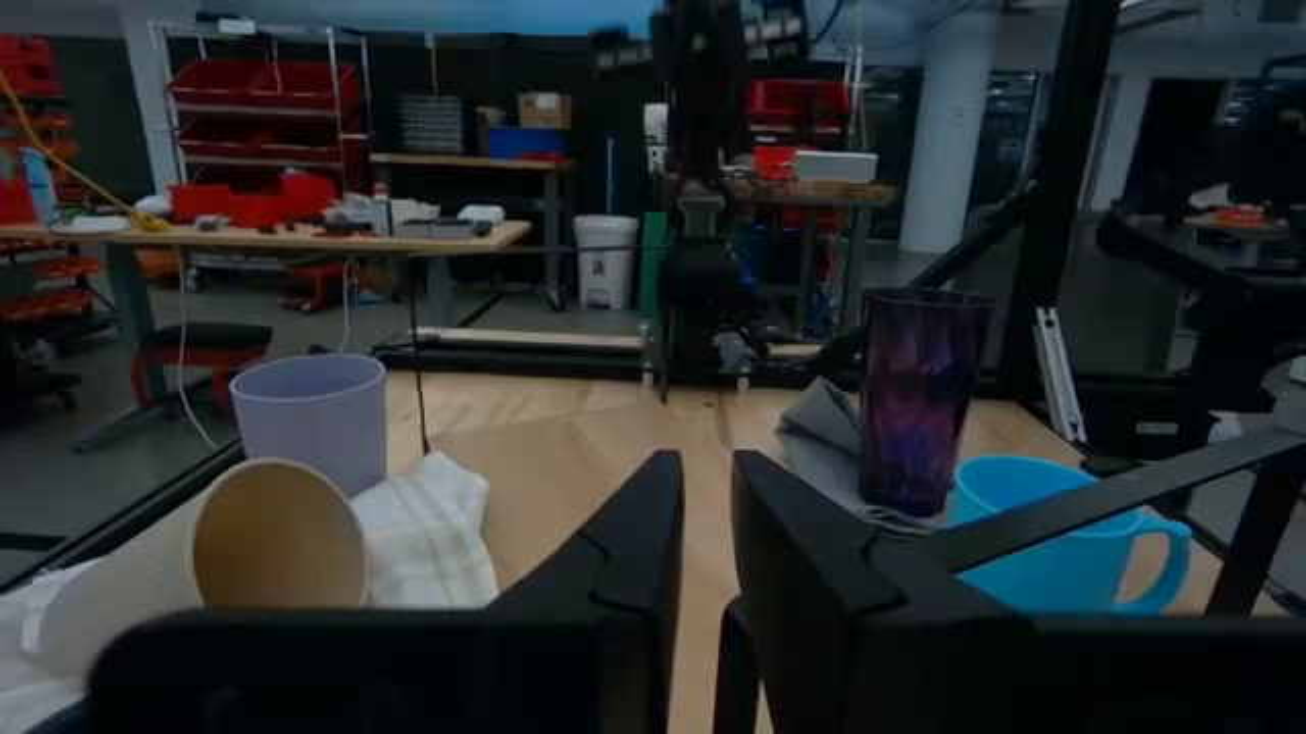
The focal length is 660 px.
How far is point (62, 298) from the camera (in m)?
3.45
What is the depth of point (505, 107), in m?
4.81
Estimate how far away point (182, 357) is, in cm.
265.4
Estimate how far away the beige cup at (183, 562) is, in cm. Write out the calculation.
Actual span: about 13.1 cm
Edges: (56, 595), (355, 520)
Span in pixels = sqrt((355 - 56)^2 + (595 - 520)^2) = 308 px
Depth = focal length * actual span / span in pixels = 660 * 13.1 / 308 = 28.1 cm
